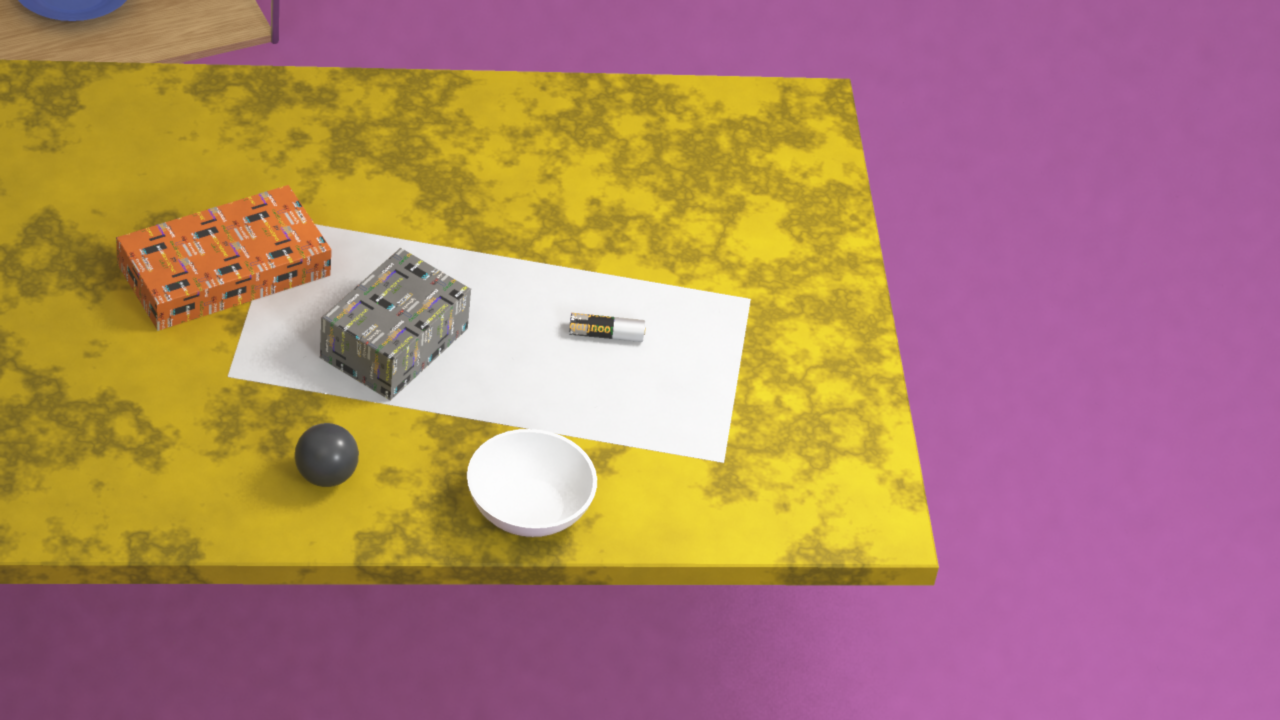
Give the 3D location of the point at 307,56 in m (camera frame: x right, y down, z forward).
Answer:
(-0.441, -0.403, 4.160)

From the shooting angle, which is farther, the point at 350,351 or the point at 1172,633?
the point at 1172,633

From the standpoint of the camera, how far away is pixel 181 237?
292.2 centimetres

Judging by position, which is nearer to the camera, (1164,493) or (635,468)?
(635,468)

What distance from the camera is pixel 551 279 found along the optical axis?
298.5 cm

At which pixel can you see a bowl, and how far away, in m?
(531,482), 2.805 m

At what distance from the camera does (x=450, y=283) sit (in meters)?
2.890

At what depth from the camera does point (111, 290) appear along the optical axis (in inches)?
114.91

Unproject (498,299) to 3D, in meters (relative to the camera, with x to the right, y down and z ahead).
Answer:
(-0.134, -0.057, 2.960)

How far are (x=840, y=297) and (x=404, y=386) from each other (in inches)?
17.28

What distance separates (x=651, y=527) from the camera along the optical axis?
278.9cm

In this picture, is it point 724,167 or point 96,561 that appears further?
point 724,167

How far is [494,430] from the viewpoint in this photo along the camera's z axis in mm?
2848

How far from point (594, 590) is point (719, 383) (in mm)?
731

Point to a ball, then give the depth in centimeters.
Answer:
(326,455), 274.3 centimeters

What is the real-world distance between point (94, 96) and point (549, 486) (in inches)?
25.89

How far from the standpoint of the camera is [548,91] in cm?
316.5

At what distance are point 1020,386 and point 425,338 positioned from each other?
1.223 meters

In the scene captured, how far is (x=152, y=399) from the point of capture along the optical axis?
283.2 centimetres
